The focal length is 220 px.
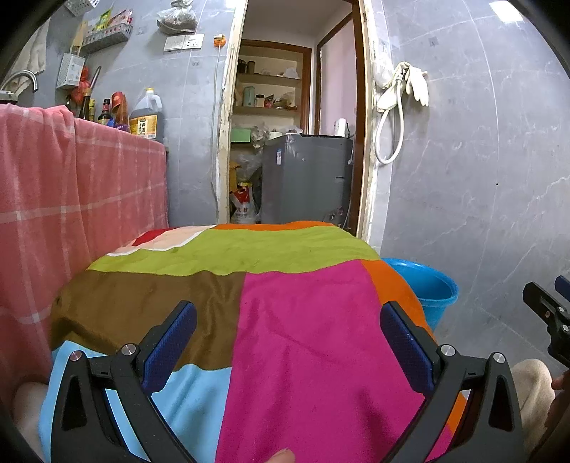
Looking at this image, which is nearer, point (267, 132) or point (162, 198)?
point (162, 198)

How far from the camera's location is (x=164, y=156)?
0.64 meters

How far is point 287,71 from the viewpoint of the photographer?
177.3 cm

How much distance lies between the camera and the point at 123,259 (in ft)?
0.88

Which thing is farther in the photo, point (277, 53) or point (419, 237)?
point (277, 53)

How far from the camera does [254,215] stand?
6.036 feet

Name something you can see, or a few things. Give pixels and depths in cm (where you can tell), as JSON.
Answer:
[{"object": "pink checked cloth", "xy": [71, 185]}, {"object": "bucket", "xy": [427, 289], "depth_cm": 52.4}, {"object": "oil jug", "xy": [146, 118], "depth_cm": 58.0}, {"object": "patchwork cloth", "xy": [249, 303], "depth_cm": 22.9}]

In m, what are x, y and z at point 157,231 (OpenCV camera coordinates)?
(-0.300, -0.021, 0.445)

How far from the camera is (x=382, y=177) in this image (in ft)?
3.34

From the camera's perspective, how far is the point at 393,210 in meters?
1.04

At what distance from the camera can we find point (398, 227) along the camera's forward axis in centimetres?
101.1

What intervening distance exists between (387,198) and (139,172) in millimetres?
1101

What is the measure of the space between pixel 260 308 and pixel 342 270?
13.3 cm

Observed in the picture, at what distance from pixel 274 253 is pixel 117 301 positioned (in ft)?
0.86

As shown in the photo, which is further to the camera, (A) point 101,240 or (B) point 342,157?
(B) point 342,157

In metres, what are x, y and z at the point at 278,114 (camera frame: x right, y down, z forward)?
(-0.087, -1.290, 1.979)

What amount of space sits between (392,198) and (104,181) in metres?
1.16

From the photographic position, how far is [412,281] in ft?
1.87
